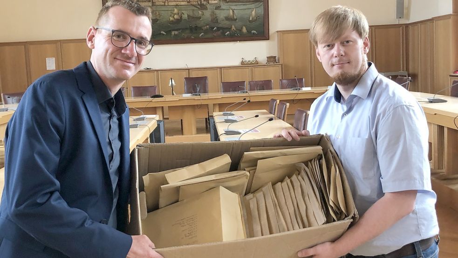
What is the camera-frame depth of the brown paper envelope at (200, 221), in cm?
112.1
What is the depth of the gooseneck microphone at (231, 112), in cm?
475.8
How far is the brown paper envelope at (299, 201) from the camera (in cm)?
117.7
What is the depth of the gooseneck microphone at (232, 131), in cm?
397.1
